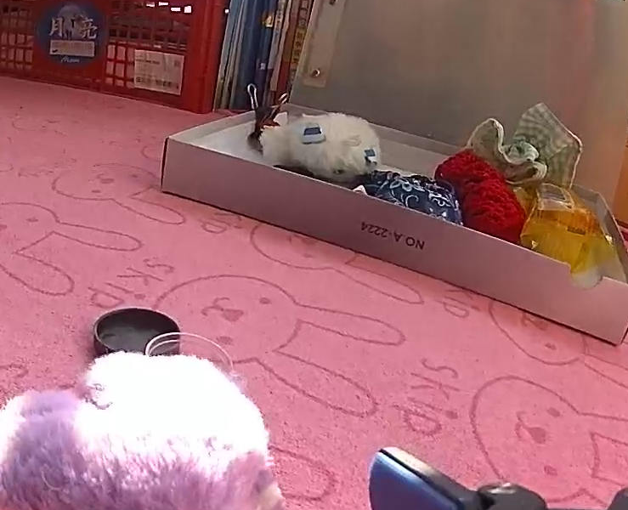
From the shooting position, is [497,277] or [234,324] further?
[497,277]

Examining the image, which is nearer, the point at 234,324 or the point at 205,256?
the point at 234,324

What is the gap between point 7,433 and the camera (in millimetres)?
139

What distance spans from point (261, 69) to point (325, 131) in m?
0.227

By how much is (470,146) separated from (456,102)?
0.410ft

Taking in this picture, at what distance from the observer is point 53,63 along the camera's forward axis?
0.681 metres

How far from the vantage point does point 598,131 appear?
1.713 feet

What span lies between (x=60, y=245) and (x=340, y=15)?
0.388 m

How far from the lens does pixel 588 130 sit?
20.69 inches

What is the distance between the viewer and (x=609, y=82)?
1.694 feet

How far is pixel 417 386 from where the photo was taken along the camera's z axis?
250mm

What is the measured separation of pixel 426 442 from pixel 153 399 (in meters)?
0.118

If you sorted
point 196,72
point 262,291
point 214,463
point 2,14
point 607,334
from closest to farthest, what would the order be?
1. point 214,463
2. point 262,291
3. point 607,334
4. point 196,72
5. point 2,14

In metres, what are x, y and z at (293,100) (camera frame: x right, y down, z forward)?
(-0.016, -0.146, 0.589)

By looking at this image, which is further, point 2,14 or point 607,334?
point 2,14

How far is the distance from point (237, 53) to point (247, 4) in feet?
0.176

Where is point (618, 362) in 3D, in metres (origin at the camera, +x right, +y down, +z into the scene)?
(0.168, 0.054, 0.313)

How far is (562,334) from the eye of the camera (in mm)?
327

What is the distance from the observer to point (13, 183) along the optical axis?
365 mm

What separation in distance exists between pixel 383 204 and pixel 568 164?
183 mm

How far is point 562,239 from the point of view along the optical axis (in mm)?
386

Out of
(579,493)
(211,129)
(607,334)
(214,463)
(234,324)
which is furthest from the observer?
(211,129)

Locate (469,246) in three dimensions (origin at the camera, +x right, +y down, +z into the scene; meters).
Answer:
(0.086, -0.006, 0.340)
